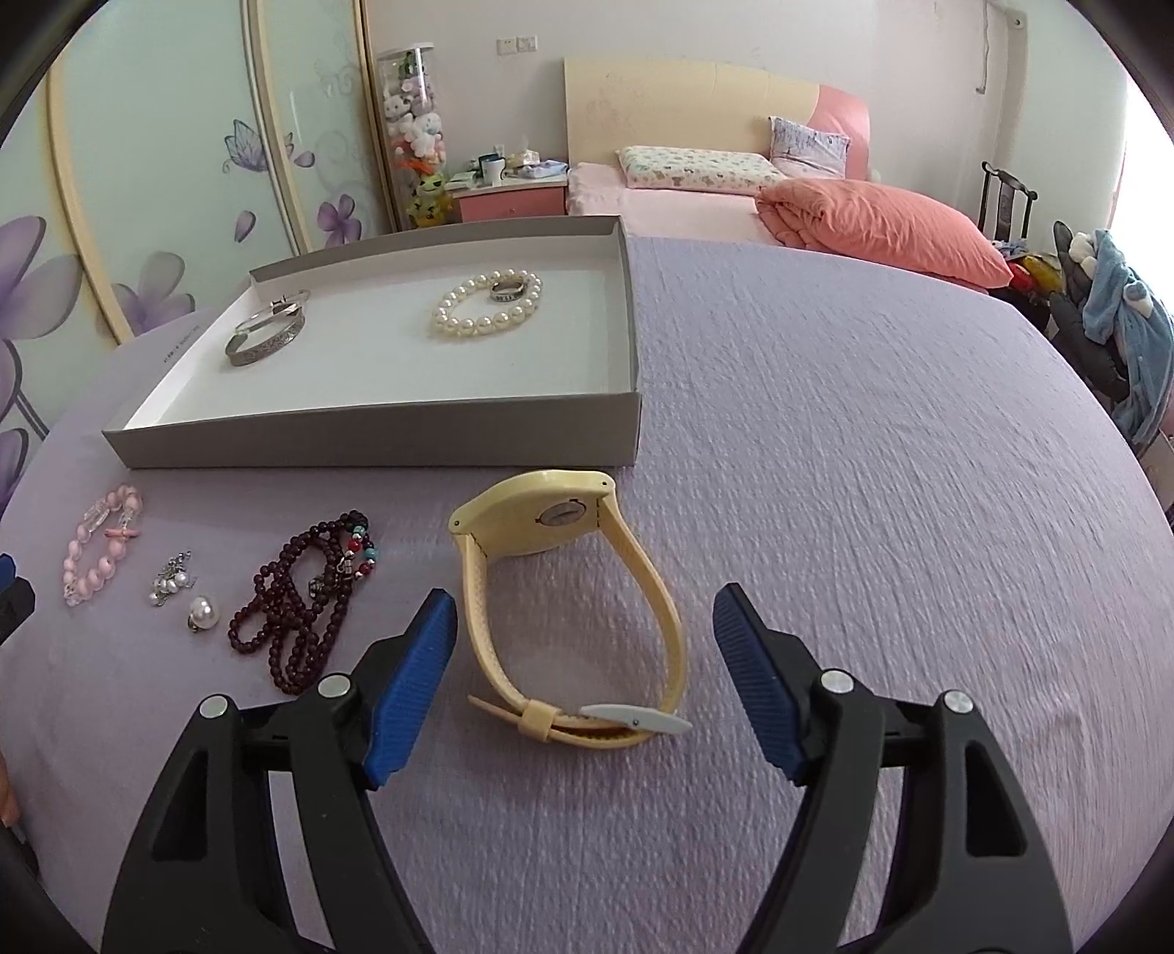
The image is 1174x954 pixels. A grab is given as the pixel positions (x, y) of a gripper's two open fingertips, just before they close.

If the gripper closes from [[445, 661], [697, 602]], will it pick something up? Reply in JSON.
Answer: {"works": true}

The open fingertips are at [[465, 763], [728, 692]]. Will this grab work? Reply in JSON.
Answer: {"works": false, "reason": "blocked"}

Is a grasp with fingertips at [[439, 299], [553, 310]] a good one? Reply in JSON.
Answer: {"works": true}

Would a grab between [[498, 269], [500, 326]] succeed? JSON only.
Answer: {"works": false, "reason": "finger_hits_object"}

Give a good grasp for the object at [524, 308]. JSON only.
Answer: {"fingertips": [[431, 302], [560, 309]]}

